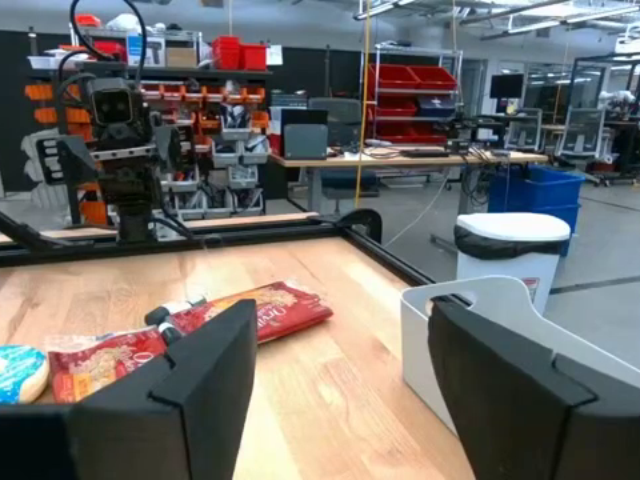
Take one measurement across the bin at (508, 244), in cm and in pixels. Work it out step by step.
Actual size ~ 41.2 cm
Opposite edges: (455, 233), (555, 267)
Size in pixels = sqrt((555 - 455)**2 + (267 - 233)**2) = 106 px
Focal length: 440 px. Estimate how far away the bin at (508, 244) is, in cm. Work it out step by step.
Depth = focal length * actual size / size in pixels = 440 * 41.2 / 106 = 171.0 cm
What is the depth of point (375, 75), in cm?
391.5
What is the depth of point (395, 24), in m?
4.893
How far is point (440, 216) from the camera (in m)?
3.697
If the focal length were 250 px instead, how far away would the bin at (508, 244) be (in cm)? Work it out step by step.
Depth = focal length * actual size / size in pixels = 250 * 41.2 / 106 = 97.2 cm
